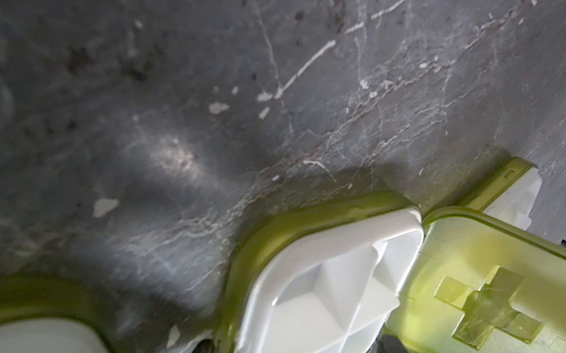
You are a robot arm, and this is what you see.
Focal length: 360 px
How far from the camera would you say the surface at (166, 134) is? A rough figure will do. Approximately 7 centimeters
Can you tell me whether the surface at (548, 152) or the surface at (144, 270) is closer to the camera? The surface at (144, 270)
Which is nearer to us in this shot, the surface at (247, 16) or the surface at (502, 232)? The surface at (247, 16)
How far is it from the surface at (502, 232) over to the surface at (247, 16)? A rough figure will do. Approximately 11 centimeters
For this image, determine the depth of the surface at (191, 235). A rough figure will do. Approximately 8 centimeters
